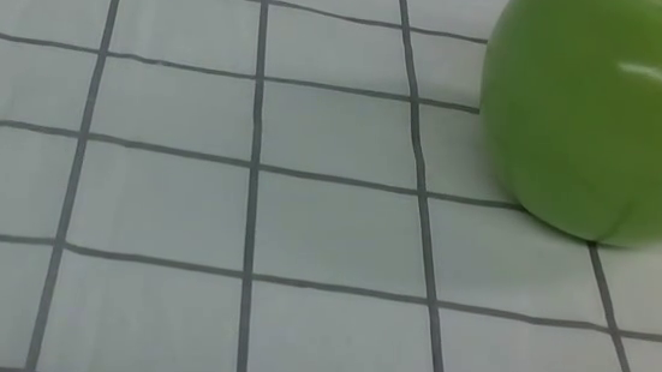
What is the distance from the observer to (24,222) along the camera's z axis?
0.878 feet

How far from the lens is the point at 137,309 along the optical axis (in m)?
0.256

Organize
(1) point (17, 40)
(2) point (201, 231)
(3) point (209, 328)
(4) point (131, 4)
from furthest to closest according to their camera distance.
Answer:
(4) point (131, 4)
(1) point (17, 40)
(2) point (201, 231)
(3) point (209, 328)

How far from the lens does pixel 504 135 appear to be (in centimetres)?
29.9

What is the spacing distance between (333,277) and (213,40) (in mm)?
100

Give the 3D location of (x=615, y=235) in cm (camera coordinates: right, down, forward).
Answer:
(7.6, 1.4, 30.2)

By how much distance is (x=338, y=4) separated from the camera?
0.370 m

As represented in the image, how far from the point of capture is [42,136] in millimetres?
291

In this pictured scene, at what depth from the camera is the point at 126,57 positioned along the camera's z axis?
0.325 meters

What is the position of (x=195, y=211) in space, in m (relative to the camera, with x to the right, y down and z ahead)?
(-0.036, 0.007, 0.284)

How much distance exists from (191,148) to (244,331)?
0.215 feet

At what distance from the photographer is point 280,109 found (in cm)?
32.3

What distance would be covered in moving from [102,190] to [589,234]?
0.434ft

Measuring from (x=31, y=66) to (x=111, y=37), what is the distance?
0.029 m

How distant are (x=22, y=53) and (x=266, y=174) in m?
0.083

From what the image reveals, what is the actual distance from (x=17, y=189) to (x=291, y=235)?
0.239ft

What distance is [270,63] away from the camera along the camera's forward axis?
339mm

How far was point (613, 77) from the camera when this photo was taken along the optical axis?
0.273 metres

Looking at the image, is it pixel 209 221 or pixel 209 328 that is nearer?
pixel 209 328

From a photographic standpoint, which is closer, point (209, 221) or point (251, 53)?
point (209, 221)

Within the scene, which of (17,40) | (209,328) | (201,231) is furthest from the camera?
(17,40)

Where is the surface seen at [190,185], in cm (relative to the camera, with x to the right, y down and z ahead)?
(-3.8, 0.0, 29.1)
